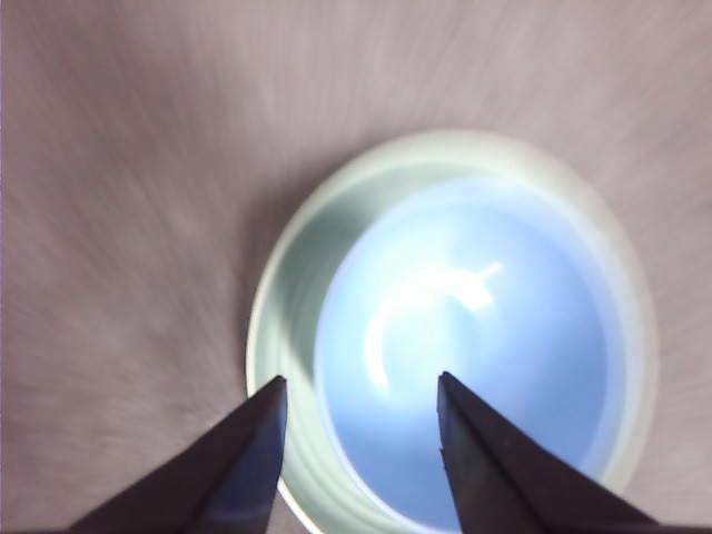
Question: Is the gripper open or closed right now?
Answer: Open

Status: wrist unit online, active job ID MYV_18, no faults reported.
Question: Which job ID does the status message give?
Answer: MYV_18

Question: Depth of the bowl seen at (467, 357) from the viewer?
Answer: ~0.272 metres

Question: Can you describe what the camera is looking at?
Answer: A smooth, shiny light blue round object, which looks like a bowl or cup, sits inside a pale green round dish. They rest on a brownish-grey surface that is out of focus. Two dark gripper fingers reach in from the bottom edge of the photo.

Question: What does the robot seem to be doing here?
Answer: Probably stacking or unstacking dishes

